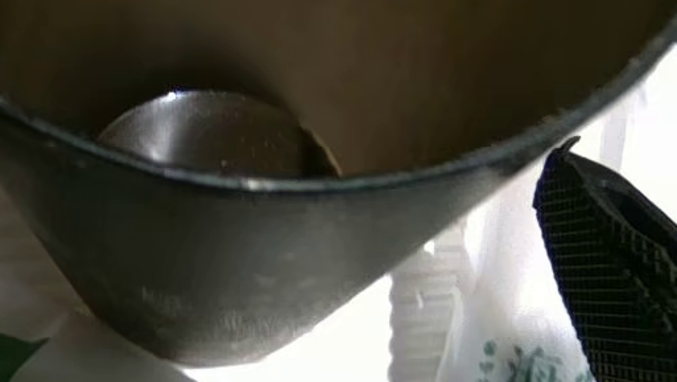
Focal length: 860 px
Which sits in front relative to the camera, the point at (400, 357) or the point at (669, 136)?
The point at (400, 357)
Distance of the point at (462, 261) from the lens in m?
0.193 m
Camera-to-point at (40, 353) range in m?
0.131 m
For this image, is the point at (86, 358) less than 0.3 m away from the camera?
Yes
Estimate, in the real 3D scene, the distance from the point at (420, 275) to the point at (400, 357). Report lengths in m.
0.019 m
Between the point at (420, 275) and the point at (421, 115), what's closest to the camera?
The point at (421, 115)
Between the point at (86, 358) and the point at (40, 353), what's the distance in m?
0.008 m
